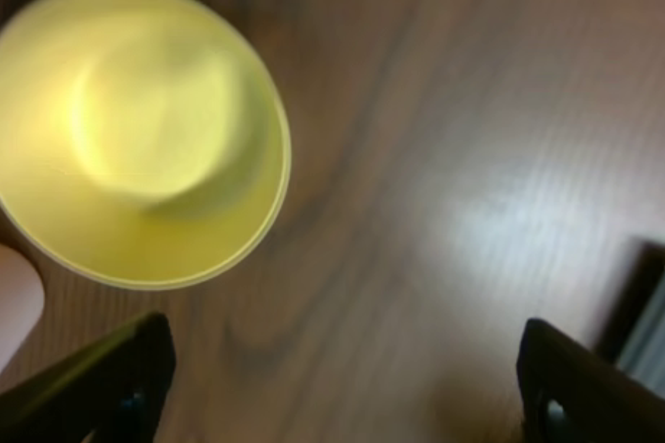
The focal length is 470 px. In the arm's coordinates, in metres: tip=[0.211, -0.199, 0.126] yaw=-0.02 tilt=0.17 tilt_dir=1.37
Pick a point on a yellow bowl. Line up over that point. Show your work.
Yellow bowl: at (133, 127)
Where the gripper would land: (331, 181)
Offset right in the image ≈ -0.092 m
Offset up in the image ≈ 0.027 m
Image right, in the arm's axes = (cos(yaw), sin(yaw)) = (cos(-0.02), sin(-0.02)) = (1.000, -0.020)
Image up, in the arm's axes = (-sin(yaw), cos(yaw)) = (0.020, 1.000)
Move = offset right × image right + offset up × image up = -0.092 × (1.000, -0.020) + 0.027 × (0.020, 1.000) = (-0.091, 0.029) m
Target = tip + move = (0.211, -0.199) + (-0.091, 0.029) = (0.120, -0.170) m
Length of the move = √((-0.091)² + 0.029²) = 0.096 m
Lined up to begin with (within 0.02 m)? 0.096 ≥ 0.02, so no
